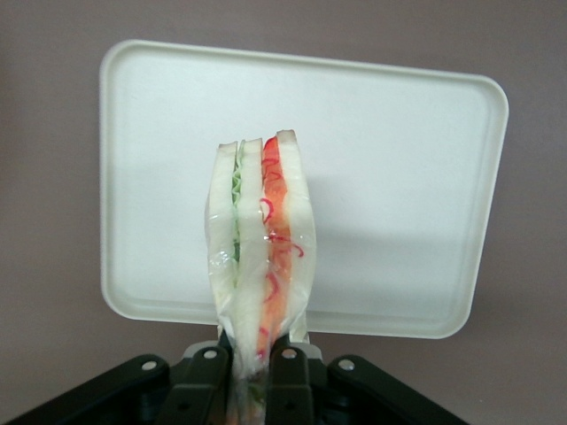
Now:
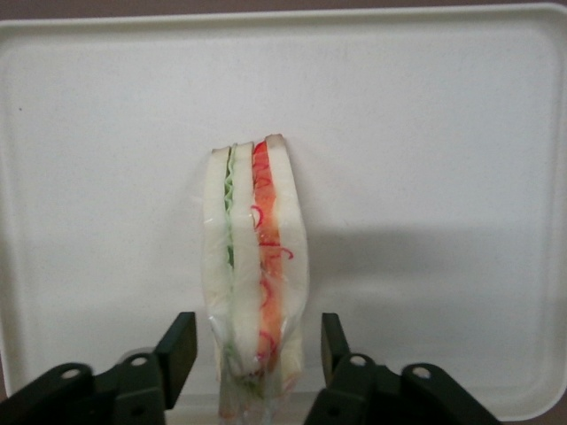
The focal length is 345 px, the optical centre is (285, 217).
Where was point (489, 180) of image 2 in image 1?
[437, 183]
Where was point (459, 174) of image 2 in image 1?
[419, 177]
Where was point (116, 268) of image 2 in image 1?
[186, 214]
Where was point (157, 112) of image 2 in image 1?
[227, 113]
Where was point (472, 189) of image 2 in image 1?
[426, 188]
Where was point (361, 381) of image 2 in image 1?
on the gripper
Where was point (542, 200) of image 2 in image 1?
[469, 200]
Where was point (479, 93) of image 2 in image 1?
[437, 126]
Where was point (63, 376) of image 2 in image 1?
on the gripper
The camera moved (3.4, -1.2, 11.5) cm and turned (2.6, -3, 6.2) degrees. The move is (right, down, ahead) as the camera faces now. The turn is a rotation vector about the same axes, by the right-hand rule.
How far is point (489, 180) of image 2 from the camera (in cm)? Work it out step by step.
Same point in image 1: (437, 183)
Lens distortion: small
With the camera's turn undone = (437, 183) rotated by (-2.6, 3, -6.2) degrees = (454, 181)
Shift in x = 454 - 489 = -35 px
Pixels from centre = 454 - 285 = 169 px
Depth = (focal length · move right - pixels from centre · move ahead) / shift = (345 · 3.4 - 169 · 11.5) / (-35) = (1173 - 1943.5) / (-35) = -770.5 / (-35) = 22.0 cm
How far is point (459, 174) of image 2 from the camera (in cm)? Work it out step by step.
Same point in image 1: (419, 177)
Lens distortion: small
With the camera's turn undone = (419, 177) rotated by (-2.6, 3, -6.2) degrees = (435, 177)
Shift in x = 435 - 459 = -24 px
Pixels from centre = 435 - 285 = 150 px
Depth = (focal length · move right - pixels from centre · move ahead) / shift = (345 · 3.4 - 150 · 11.5) / (-24) = (1173 - 1725) / (-24) = -552 / (-24) = 23.0 cm
